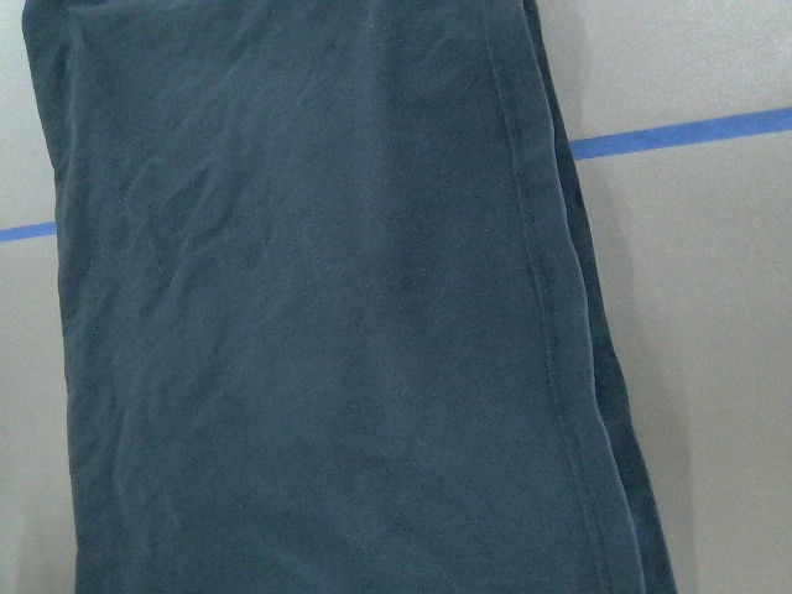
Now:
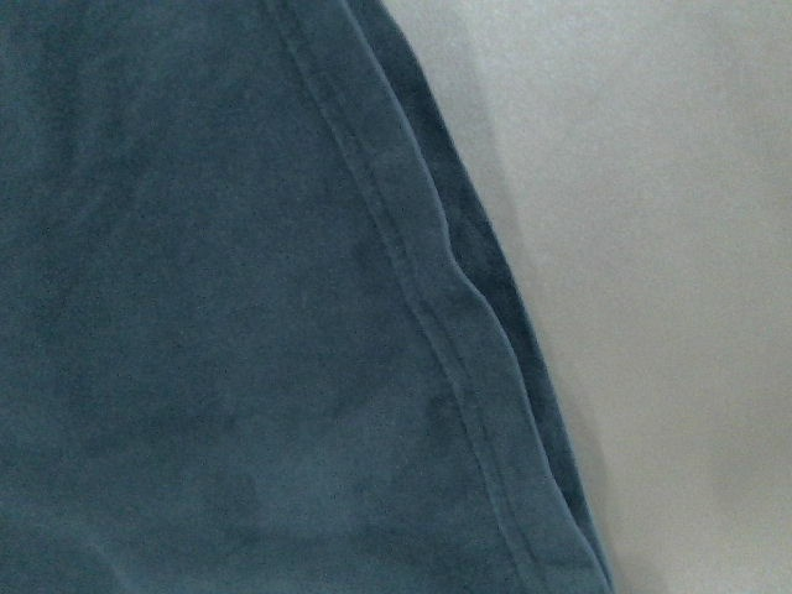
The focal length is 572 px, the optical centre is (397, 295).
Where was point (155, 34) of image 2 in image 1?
[480, 397]
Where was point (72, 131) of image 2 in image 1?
[415, 434]
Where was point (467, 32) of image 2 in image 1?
[688, 462]
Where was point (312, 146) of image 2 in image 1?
[564, 503]
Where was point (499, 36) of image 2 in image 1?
[710, 473]
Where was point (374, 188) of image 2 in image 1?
[599, 546]
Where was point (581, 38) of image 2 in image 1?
[770, 496]
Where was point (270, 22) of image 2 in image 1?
[556, 421]
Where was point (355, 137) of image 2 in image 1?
[595, 511]
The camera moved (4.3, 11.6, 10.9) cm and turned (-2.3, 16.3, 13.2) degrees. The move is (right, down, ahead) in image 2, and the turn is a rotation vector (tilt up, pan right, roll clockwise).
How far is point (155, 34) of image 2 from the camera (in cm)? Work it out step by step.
In image 1: (480, 397)
Lens distortion: small
With the camera's turn undone = (480, 397) rotated by (2.3, -16.3, -13.2) degrees = (336, 370)
Shift in y = 370 - 34 = 336 px
Pixels from centre = 370 - 295 = 75 px
Depth = (focal length * move down - pixels from centre * move ahead) / shift = (572 * 11.6 - 75 * 10.9) / 336 = (6635.2 - 817.5) / 336 = 5817.7 / 336 = 17.3 cm
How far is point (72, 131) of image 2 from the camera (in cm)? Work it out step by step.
In image 1: (415, 434)
Lens distortion: small
With the camera's turn undone = (415, 434) rotated by (2.3, -16.3, -13.2) degrees = (281, 424)
Shift in y = 424 - 131 = 293 px
Pixels from centre = 424 - 295 = 129 px
Depth = (focal length * move down - pixels from centre * move ahead) / shift = (572 * 11.6 - 129 * 10.9) / 293 = (6635.2 - 1406.1) / 293 = 5229.1 / 293 = 17.8 cm
